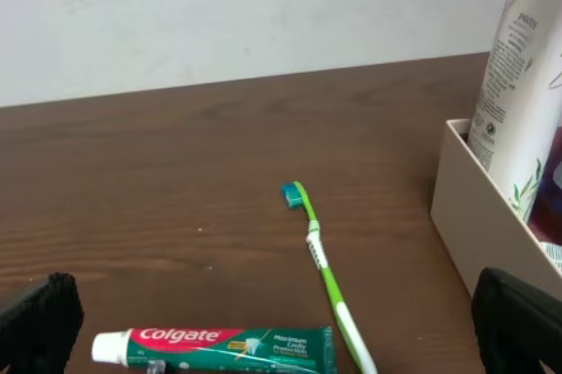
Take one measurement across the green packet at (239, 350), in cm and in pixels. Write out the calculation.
Actual size ≈ 14.8 cm
Edge pixels: (92, 350), (332, 350)
Size in the image = 332 - 92 = 240 px
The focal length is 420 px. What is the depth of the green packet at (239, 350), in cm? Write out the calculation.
Depth = focal length × actual size / size in the image = 420 × 14.8 / 240 = 25.9 cm
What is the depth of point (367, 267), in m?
0.311
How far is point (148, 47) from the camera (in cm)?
58.7
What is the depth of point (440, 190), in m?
0.320
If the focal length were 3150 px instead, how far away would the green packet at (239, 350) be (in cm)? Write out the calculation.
Depth = focal length × actual size / size in the image = 3150 × 14.8 / 240 = 194.2 cm
